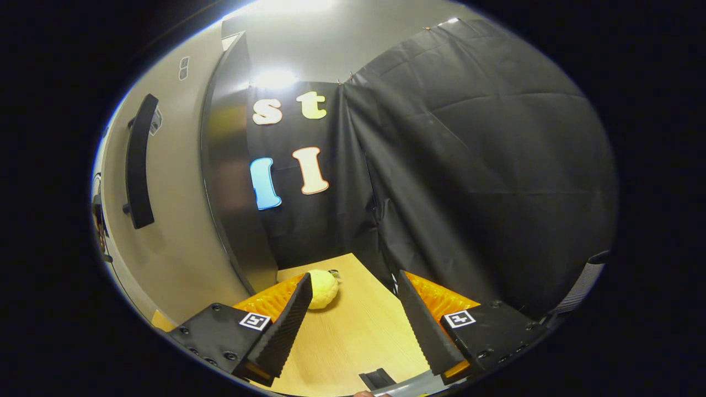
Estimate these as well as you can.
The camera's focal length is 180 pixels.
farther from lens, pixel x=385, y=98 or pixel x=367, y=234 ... pixel x=367, y=234
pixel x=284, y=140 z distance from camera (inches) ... 35.4
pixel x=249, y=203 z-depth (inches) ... 19.1
